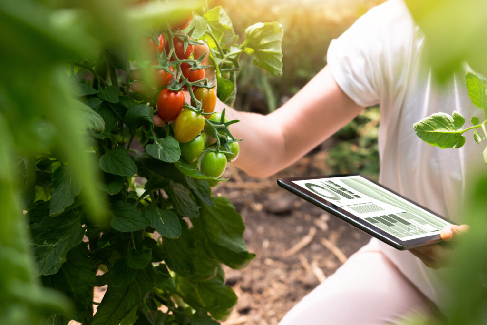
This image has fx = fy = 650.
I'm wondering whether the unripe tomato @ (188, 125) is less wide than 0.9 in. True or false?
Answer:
False
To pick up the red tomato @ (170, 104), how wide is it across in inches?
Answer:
1.5 in
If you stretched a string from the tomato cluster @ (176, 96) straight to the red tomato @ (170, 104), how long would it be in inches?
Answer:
0.5 in
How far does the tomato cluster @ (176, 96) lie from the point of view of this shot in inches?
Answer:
31.8 in
